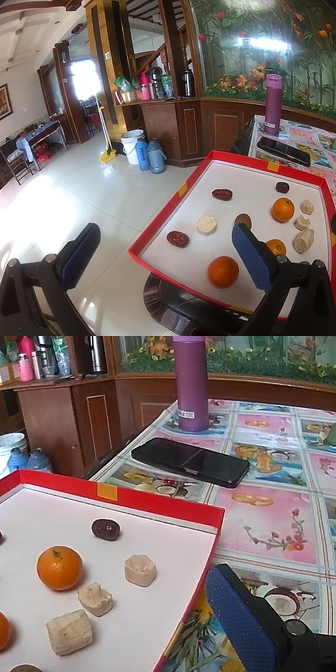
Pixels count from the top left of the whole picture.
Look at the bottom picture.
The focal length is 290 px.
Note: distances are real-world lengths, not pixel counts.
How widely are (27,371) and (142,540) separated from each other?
172.4cm

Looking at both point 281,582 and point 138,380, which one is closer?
point 281,582

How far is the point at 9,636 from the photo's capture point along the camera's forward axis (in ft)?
0.50

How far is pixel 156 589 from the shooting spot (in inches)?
8.41

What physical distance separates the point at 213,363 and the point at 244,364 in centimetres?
15.9

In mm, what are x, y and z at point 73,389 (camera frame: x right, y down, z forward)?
(-477, -603, 1363)

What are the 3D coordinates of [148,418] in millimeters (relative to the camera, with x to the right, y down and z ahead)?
(-93, -456, 1495)

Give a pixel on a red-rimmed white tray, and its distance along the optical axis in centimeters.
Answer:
(219,519), 25.8 centimeters

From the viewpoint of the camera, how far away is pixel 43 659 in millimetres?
154

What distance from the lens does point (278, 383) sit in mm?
1169

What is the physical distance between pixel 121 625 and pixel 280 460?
0.36m

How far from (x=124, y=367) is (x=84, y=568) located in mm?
1442

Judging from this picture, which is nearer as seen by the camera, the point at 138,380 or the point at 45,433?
the point at 138,380

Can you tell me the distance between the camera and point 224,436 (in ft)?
1.74

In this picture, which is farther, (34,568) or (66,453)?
(66,453)

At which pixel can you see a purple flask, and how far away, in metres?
(189, 375), 0.500 metres

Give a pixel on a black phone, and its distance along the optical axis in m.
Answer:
[192,461], 0.406 m

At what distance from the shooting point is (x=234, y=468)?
395 millimetres

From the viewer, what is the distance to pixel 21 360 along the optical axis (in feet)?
4.79

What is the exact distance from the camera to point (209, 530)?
26.9 centimetres
